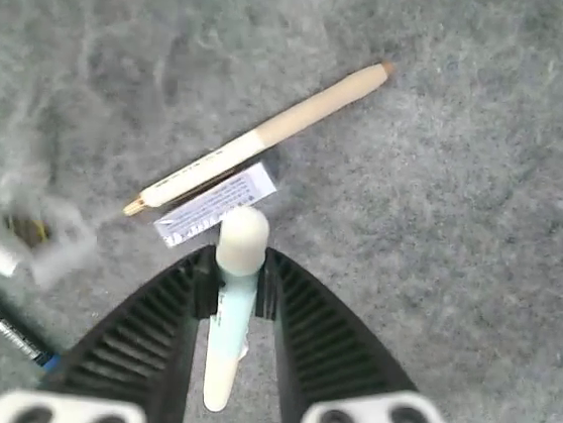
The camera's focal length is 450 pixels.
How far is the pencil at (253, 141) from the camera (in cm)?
22.2
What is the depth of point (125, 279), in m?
0.248
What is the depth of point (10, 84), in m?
0.221
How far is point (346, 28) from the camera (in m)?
0.204
